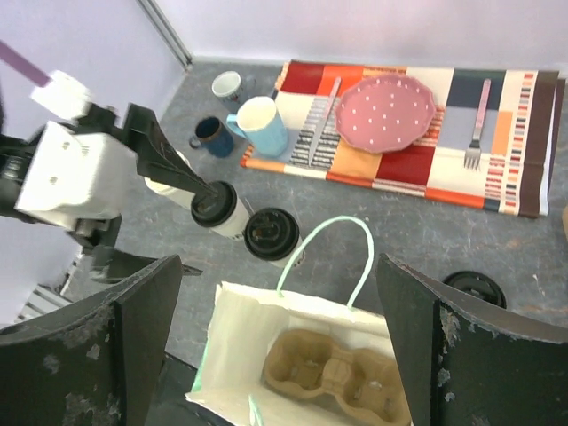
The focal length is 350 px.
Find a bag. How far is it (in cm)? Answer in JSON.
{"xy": [251, 315], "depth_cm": 43.8}
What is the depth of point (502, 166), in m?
0.595
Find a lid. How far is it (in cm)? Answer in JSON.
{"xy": [272, 230], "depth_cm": 54.3}
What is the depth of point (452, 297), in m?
0.094
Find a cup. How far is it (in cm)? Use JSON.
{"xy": [257, 122], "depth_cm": 65.9}
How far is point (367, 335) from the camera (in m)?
0.537
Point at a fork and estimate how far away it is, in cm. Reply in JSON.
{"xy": [472, 157], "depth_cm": 61.7}
